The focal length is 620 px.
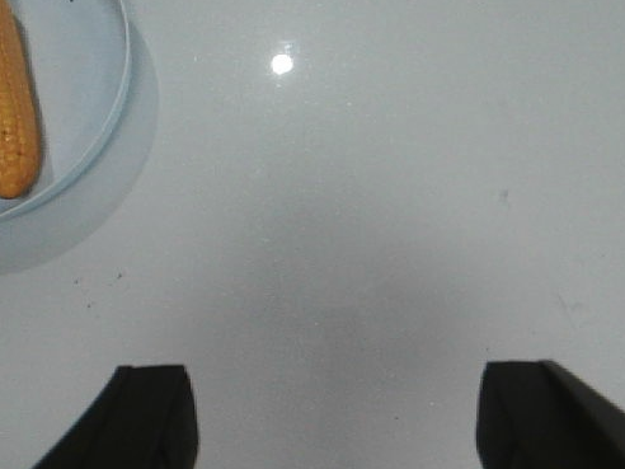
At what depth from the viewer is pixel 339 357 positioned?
305 millimetres

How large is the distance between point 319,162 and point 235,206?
0.166 feet

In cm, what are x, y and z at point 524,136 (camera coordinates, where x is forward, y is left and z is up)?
(32.2, -10.9, 5.0)

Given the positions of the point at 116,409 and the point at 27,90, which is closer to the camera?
the point at 116,409

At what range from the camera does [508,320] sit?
299 mm

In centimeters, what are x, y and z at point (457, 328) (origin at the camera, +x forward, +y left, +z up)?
(30.1, -7.0, -4.5)

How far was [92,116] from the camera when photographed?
0.360m

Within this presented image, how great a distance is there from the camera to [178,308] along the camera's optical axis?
1.059 feet

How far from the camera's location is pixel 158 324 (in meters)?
0.322

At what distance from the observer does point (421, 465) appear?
28.7 cm

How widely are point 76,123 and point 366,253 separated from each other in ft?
0.596

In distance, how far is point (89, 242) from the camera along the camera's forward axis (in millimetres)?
339

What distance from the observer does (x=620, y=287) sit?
0.970 ft

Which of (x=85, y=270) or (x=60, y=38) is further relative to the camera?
(x=60, y=38)

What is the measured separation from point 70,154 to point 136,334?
0.111 metres

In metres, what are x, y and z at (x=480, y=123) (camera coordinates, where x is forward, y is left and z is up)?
(0.327, -0.088, 0.058)

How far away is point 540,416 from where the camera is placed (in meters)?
0.094

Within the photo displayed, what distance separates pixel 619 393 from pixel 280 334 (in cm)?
15.9

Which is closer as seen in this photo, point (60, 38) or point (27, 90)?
point (27, 90)

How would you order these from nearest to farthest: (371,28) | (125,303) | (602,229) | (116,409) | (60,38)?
(116,409) < (602,229) < (125,303) < (371,28) < (60,38)

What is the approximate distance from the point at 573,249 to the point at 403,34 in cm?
14.7

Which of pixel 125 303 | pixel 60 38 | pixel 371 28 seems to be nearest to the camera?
pixel 125 303

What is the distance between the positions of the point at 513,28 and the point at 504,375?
280 millimetres
